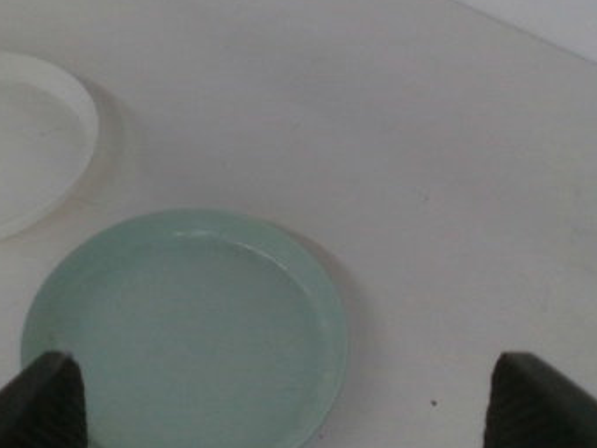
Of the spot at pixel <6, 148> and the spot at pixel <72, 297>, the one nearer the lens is the spot at pixel <72, 297>.
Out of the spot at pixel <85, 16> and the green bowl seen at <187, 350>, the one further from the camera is the spot at pixel <85, 16>.
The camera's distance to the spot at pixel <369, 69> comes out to 63.3 cm.
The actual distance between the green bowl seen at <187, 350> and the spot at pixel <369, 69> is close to 28.8 cm.
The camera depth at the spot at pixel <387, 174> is 56.3 cm.
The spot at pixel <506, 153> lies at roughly 58.2 cm from the camera.
